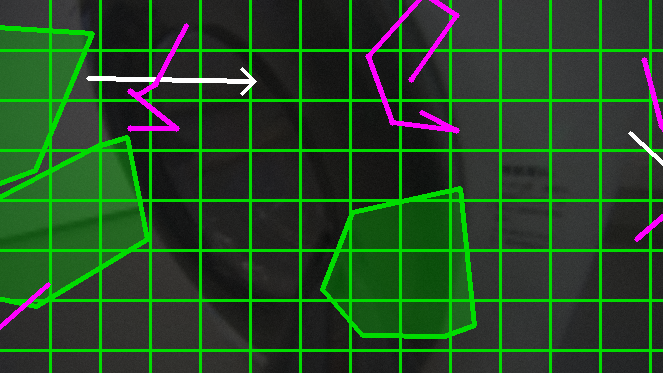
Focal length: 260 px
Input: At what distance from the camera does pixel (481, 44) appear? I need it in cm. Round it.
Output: 10 centimeters
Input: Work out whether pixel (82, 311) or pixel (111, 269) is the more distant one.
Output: pixel (111, 269)
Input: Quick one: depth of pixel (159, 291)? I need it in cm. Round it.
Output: 82 centimeters
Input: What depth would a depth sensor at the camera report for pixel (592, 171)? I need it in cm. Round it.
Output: 9 centimeters
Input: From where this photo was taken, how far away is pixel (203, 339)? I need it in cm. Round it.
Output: 63 centimeters
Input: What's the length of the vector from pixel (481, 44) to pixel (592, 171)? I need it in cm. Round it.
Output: 7 centimeters
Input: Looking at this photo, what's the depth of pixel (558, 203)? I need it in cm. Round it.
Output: 11 centimeters
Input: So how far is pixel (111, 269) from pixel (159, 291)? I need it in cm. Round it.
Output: 34 centimeters
